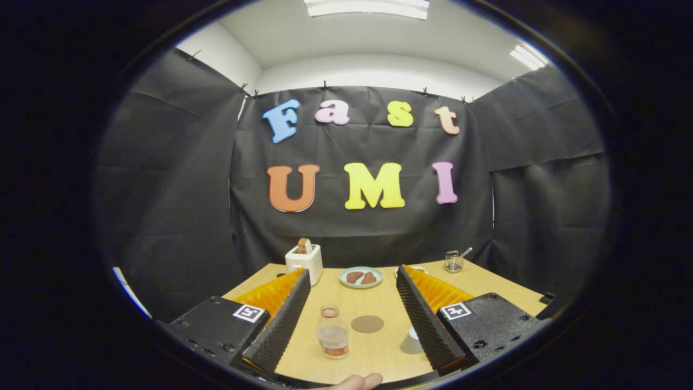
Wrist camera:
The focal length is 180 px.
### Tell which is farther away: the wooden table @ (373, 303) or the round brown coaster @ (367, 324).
wooden table

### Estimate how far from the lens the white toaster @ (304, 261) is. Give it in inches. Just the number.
25.1

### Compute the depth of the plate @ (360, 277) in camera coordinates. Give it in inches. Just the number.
28.4

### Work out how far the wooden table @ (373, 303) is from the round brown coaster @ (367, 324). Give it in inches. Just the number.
4.9

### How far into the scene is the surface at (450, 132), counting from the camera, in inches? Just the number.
40.9

